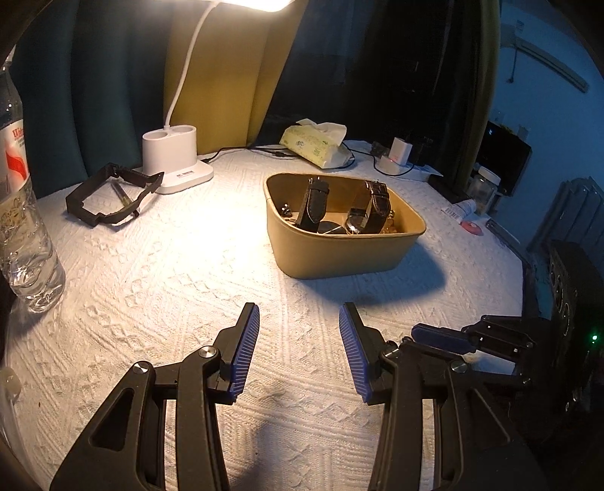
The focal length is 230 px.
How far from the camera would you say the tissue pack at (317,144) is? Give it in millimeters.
About 394 millimetres.
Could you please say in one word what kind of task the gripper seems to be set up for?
Grasping
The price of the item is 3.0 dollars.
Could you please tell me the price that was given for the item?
3.0 dollars
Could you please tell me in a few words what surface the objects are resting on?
A table with a white textured cloth
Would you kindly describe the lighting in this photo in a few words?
Warm lamp light, dim background
